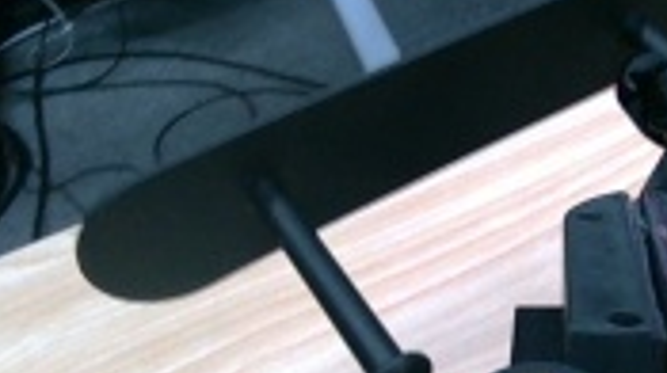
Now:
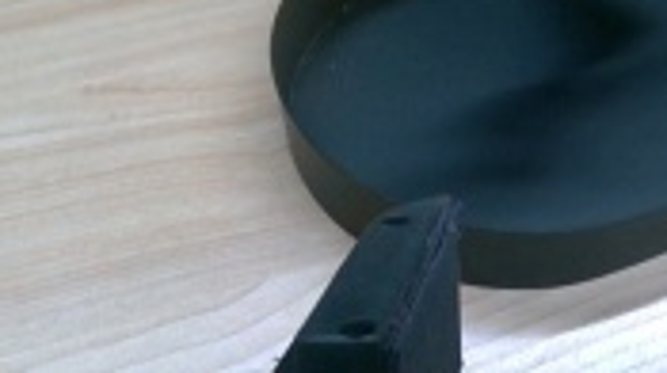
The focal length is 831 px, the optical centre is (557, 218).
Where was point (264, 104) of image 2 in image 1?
out of view
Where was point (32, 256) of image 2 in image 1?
out of view
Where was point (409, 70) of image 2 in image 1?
out of view
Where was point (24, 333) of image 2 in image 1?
out of view
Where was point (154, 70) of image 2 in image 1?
out of view
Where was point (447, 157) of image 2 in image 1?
out of view
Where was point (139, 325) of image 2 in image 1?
out of view
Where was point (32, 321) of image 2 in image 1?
out of view
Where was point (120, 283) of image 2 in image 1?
out of view
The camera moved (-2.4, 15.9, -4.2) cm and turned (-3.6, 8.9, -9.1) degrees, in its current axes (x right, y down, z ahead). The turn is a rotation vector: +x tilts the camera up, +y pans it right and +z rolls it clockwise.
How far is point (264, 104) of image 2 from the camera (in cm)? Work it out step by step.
In image 1: out of view, so can't triangulate
Depth by eye ≈ 27.9 cm
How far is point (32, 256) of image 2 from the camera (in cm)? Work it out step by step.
In image 1: out of view, so can't triangulate
Depth by eye ≈ 23.5 cm
